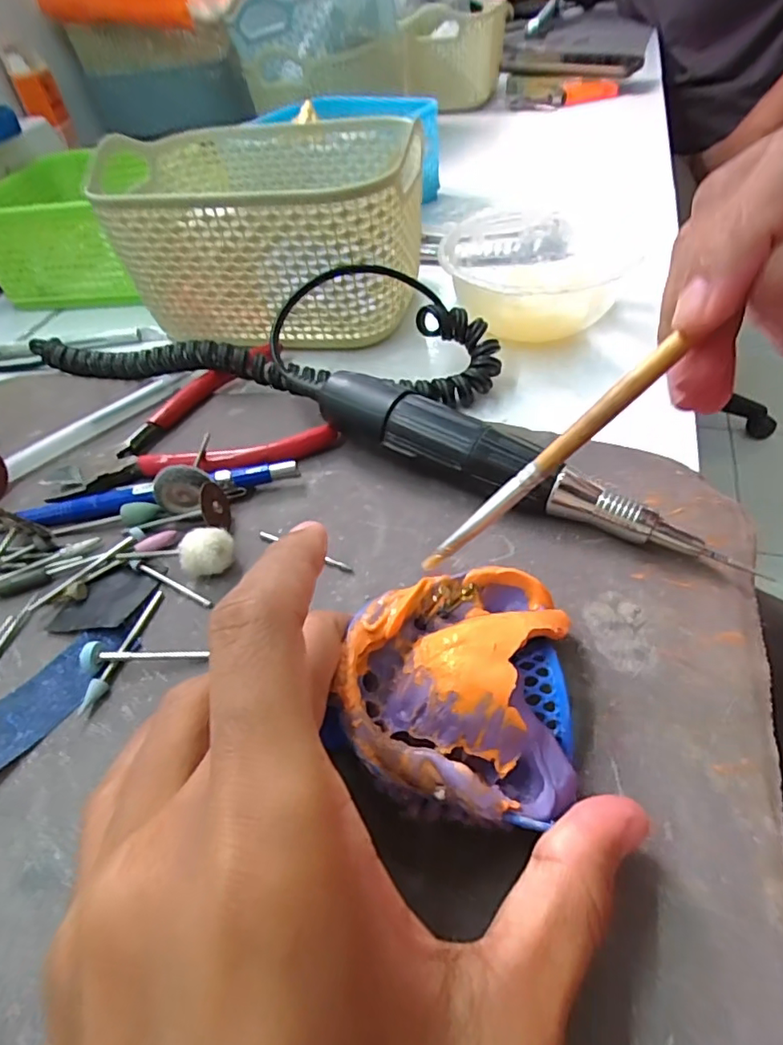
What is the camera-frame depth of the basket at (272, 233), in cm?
32.2
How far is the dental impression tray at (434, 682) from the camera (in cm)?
15.4
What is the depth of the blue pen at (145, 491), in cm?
23.4
